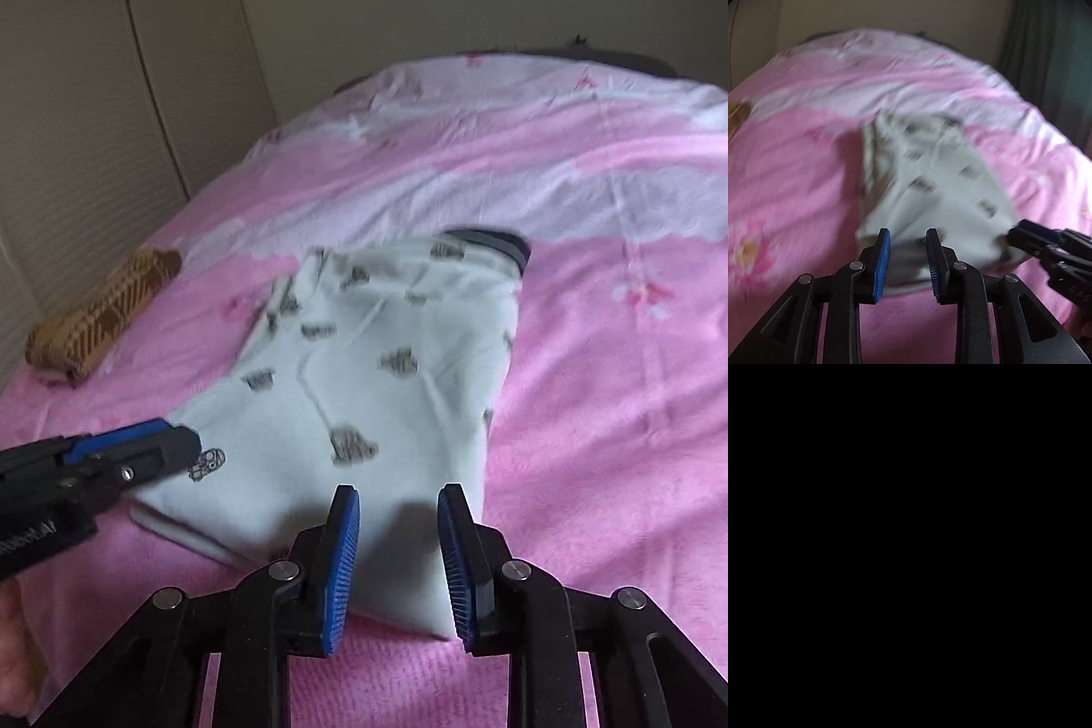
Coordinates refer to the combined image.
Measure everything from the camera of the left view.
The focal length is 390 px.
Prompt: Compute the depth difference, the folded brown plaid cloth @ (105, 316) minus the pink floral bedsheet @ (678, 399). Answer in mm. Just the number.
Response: 279

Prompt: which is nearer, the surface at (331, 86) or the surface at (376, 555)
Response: surface at (376, 555)

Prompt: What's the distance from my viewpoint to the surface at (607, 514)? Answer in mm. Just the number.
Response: 117

